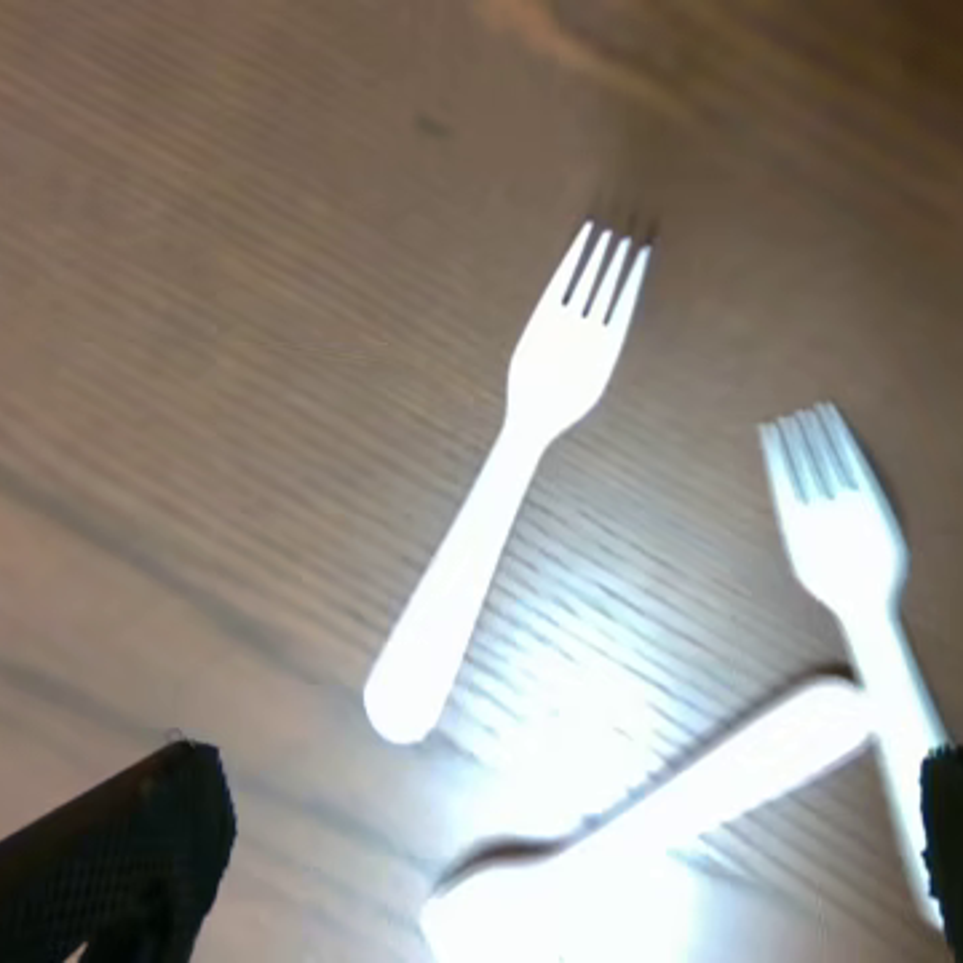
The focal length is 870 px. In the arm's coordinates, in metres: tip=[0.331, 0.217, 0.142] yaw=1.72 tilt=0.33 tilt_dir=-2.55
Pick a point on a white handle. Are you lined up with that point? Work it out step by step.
White handle: at (413, 672)
Going straight down, the gripper lands at: (640, 518)
Error right in the picture ~ -0.066 m
Error up in the picture ~ -0.051 m
Picture right, in the arm's axes = (cos(yaw), sin(yaw)) = (cos(1.72), sin(1.72)) = (-0.149, 0.989)
Picture up, in the arm's axes = (-sin(yaw), cos(yaw)) = (-0.989, -0.149)
Move = error right * picture right + error up * picture up = -0.066 * (-0.149, 0.989) + (-0.051) * (-0.989, -0.149) = (0.060, -0.058) m
Goal = tip + move = (0.331, 0.217) + (0.060, -0.058) = (0.391, 0.159) m
Distance to move = sqrt(0.060**2 + (-0.058)**2) = 0.083 m
Lined up (within 0.02 m)? 0.083 >= 0.02, so no
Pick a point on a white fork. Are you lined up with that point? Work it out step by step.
White fork: at (579, 322)
Going straight down, the gripper lands at: (640, 518)
Error right in the picture ~ -0.017 m
Error up in the picture ~ 0.053 m
Picture right, in the arm's axes = (cos(yaw), sin(yaw)) = (cos(1.72), sin(1.72)) = (-0.149, 0.989)
Picture up, in the arm's axes = (-sin(yaw), cos(yaw)) = (-0.989, -0.149)
Move = error right * picture right + error up * picture up = -0.017 * (-0.149, 0.989) + 0.053 * (-0.989, -0.149) = (-0.050, -0.025) m
Goal = tip + move = (0.331, 0.217) + (-0.050, -0.025) = (0.281, 0.192) m
Distance to move = sqrt((-0.050)**2 + (-0.025)**2) = 0.056 m
Lined up (within 0.02 m)? 0.056 >= 0.02, so no
